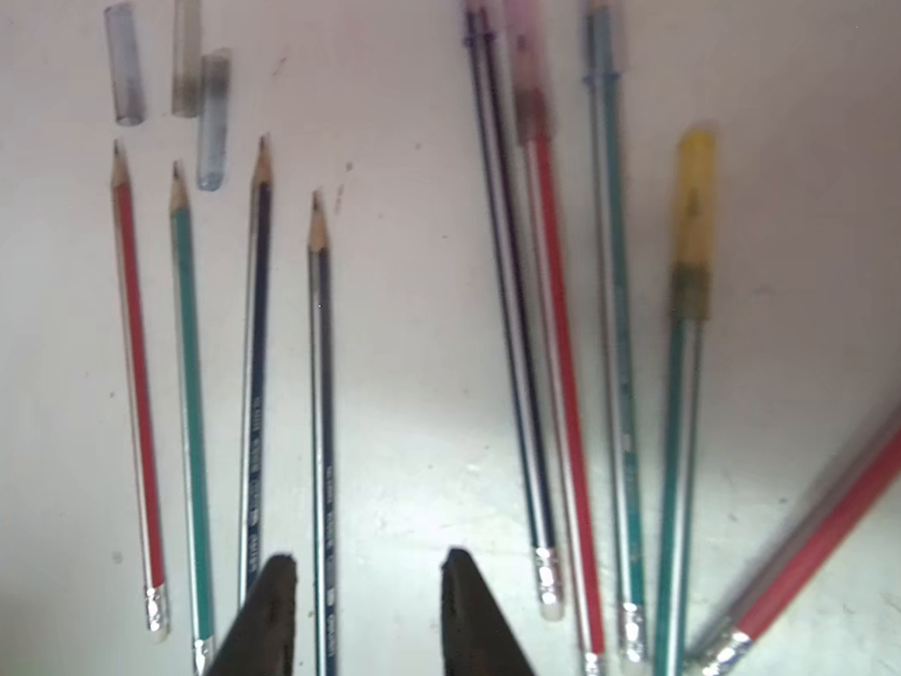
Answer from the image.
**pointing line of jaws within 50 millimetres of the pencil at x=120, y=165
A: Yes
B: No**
B: No

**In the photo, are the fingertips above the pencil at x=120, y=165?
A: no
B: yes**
A: no

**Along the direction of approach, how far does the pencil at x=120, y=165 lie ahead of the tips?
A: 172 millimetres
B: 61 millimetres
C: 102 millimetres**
A: 172 millimetres

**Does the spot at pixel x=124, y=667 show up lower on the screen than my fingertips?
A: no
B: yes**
B: yes

